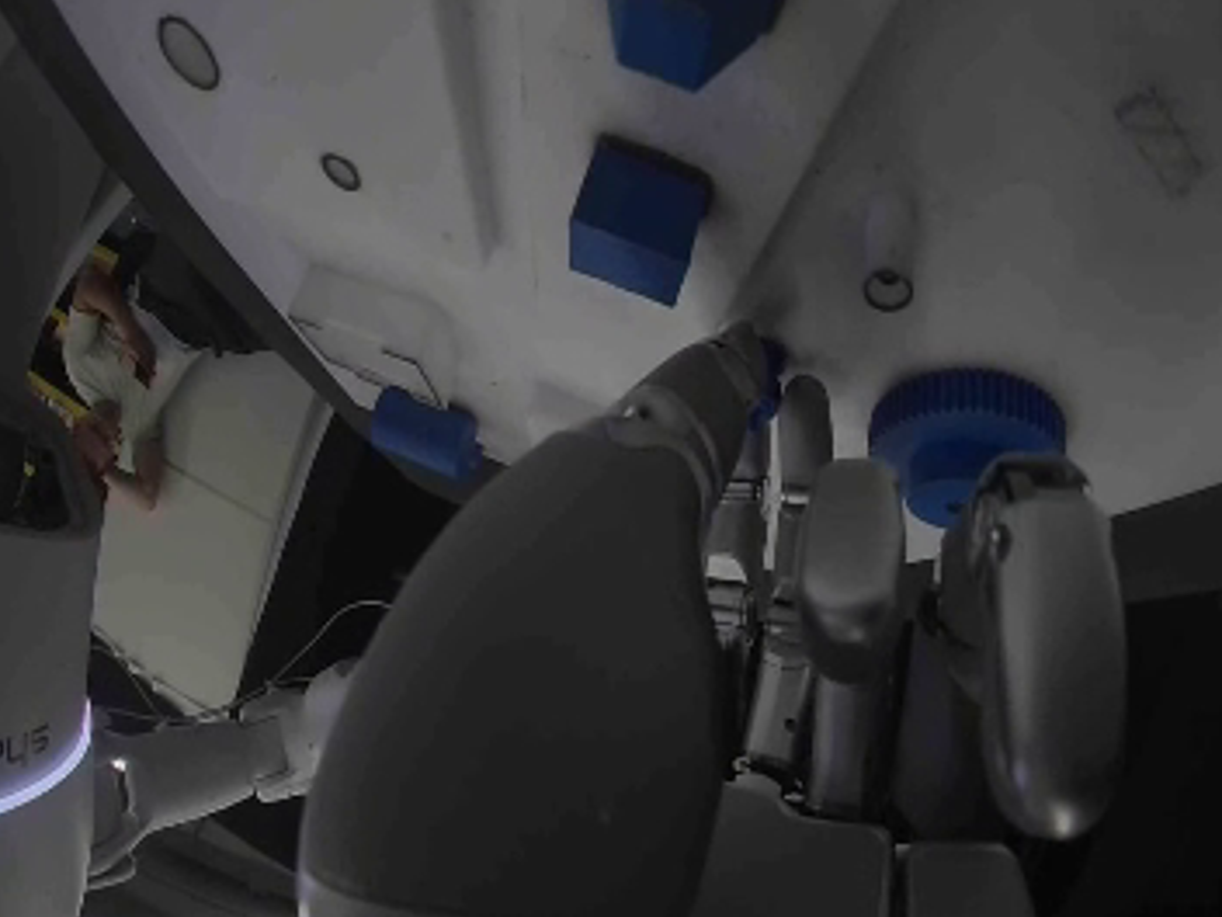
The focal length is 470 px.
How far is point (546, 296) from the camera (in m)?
0.13
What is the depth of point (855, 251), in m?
0.09
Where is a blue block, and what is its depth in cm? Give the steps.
Location: (637, 210)
Edge pixels: (577, 200), (692, 239)
Span in pixels = sqrt((692 - 577)^2 + (239 - 200)^2) = 121 px
True span: about 2.0 cm
Depth = focal length * true span / span in pixels = 470 * 2.0 / 121 = 7.8 cm
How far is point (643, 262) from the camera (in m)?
0.08
